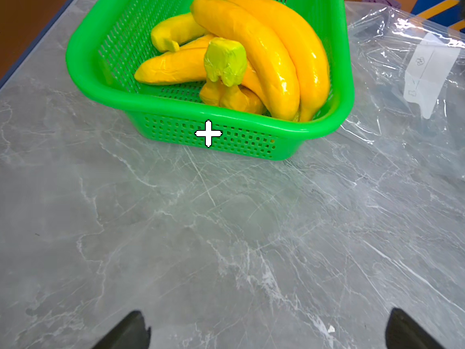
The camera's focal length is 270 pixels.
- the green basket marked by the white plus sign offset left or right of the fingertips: left: 60 mm
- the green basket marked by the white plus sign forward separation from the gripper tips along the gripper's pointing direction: 196 mm
